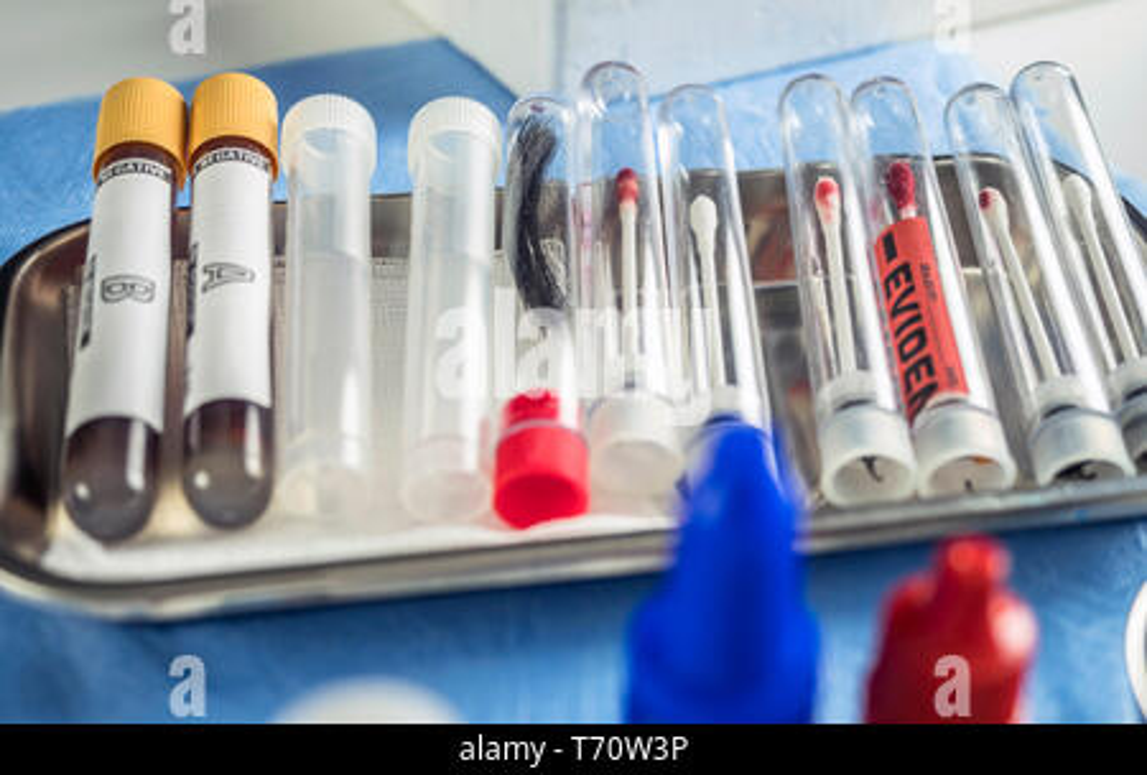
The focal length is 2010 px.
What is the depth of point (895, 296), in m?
0.366
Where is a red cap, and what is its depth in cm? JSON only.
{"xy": [954, 643], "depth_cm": 28.2}
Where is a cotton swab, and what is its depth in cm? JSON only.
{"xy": [837, 268], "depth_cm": 37.3}
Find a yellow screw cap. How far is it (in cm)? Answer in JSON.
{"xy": [141, 121], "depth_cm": 37.4}
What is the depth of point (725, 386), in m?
0.353
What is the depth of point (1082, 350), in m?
0.358
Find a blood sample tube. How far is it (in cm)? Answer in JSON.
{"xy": [123, 309], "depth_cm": 34.9}
